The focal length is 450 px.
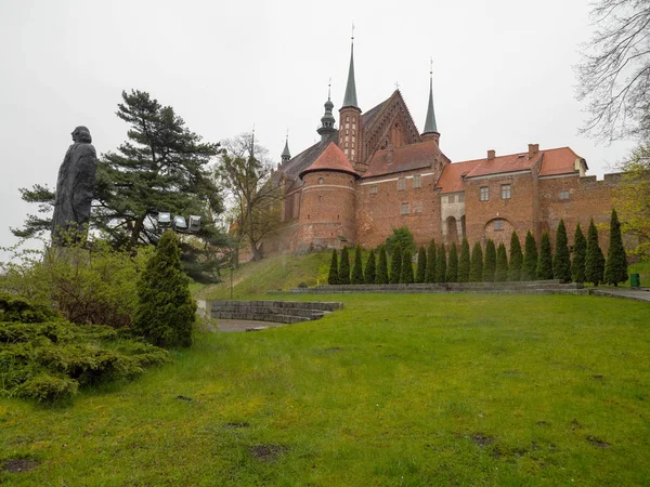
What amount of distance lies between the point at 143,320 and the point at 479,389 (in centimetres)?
540

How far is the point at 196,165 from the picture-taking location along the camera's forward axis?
2342 centimetres

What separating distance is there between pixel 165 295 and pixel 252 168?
36.1m

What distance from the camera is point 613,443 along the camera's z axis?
4.08m

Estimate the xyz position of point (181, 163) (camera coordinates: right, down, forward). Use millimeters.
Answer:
(-7503, -4162, 23484)

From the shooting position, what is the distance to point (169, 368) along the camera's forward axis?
6.57m

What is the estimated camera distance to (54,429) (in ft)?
14.4

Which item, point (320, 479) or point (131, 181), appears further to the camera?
point (131, 181)

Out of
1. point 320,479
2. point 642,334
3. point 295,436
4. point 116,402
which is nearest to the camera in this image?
point 320,479

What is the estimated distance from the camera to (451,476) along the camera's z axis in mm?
3625

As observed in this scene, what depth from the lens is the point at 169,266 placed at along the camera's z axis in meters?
7.84

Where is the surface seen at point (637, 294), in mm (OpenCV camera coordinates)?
(9772, 1609, 14047)

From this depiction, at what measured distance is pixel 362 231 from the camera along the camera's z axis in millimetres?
43469

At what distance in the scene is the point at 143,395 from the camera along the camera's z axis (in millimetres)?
5457

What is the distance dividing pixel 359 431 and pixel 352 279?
77.3 feet

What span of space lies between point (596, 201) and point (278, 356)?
32.4 m

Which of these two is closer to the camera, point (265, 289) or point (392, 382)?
point (392, 382)

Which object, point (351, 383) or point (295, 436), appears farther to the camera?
point (351, 383)

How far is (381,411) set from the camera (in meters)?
4.93

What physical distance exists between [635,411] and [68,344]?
270 inches

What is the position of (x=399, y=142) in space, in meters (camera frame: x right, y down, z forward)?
(8.22, -11.22, 49.78)

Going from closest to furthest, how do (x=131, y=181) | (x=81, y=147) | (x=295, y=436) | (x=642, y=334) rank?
(x=295, y=436), (x=642, y=334), (x=81, y=147), (x=131, y=181)

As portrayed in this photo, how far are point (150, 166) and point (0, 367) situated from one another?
61.8 feet
